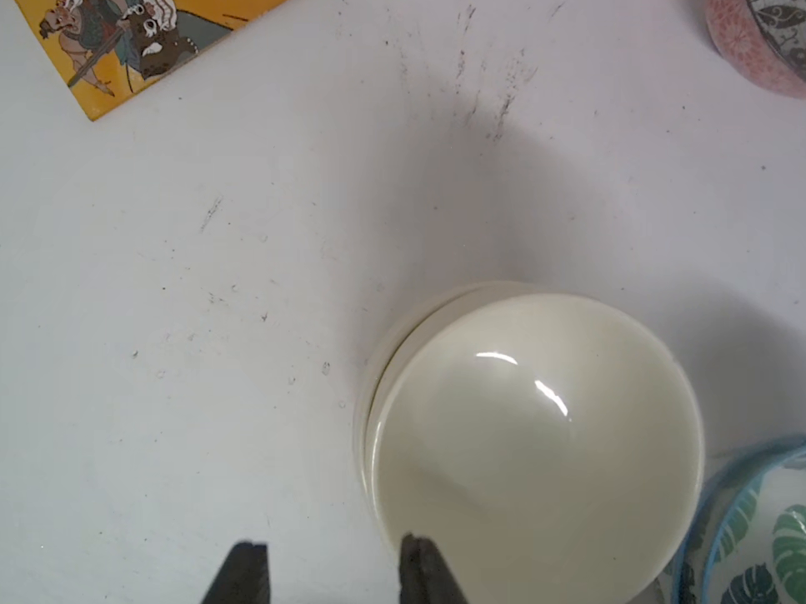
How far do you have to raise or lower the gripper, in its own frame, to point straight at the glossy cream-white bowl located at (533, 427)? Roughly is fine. 3 inches down
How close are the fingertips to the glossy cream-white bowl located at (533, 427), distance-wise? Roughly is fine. approx. 7 inches
